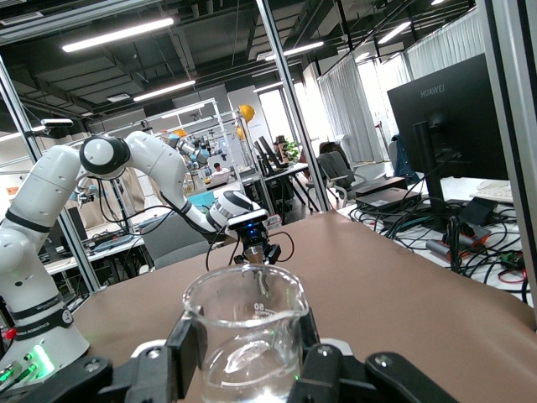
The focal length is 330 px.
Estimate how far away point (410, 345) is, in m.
0.546
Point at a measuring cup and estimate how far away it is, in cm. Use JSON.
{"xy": [247, 308], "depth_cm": 16.7}
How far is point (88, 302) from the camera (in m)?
1.358
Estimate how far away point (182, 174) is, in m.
0.934
